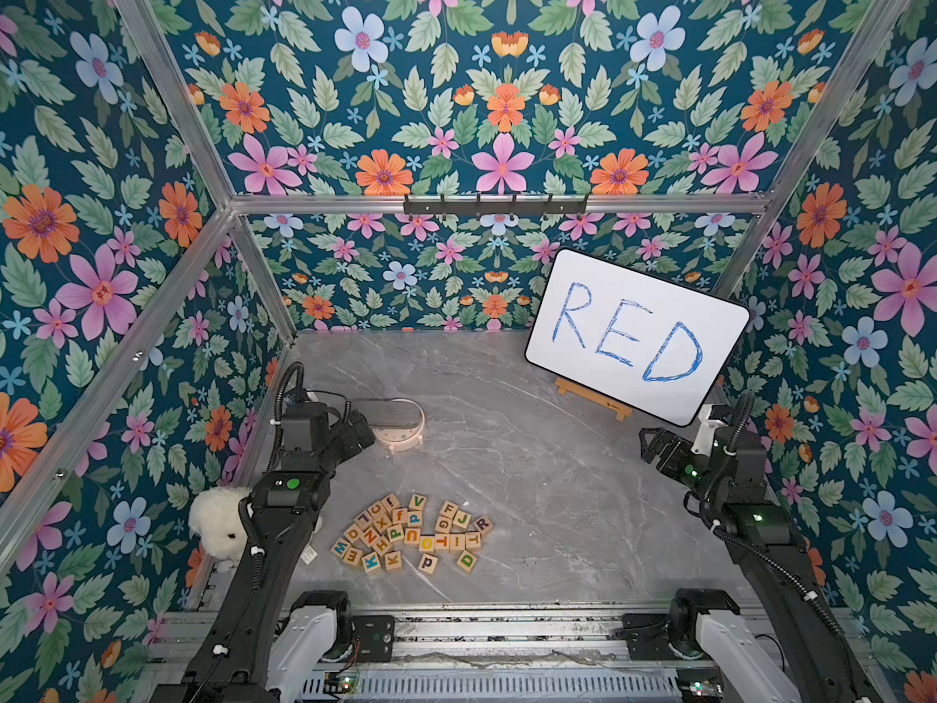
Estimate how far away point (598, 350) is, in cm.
100.6
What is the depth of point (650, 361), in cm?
96.1
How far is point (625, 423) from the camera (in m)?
1.034
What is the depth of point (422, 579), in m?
0.820
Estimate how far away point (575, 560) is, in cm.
84.1
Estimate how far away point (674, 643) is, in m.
0.724
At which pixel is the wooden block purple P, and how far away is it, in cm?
(427, 564), 81.0 cm
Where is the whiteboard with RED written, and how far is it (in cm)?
(657, 347), 94.7 cm
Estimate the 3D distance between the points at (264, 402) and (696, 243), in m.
1.172
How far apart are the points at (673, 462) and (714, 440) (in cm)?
11.2
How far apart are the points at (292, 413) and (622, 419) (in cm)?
76.0
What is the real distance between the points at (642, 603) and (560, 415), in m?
0.425
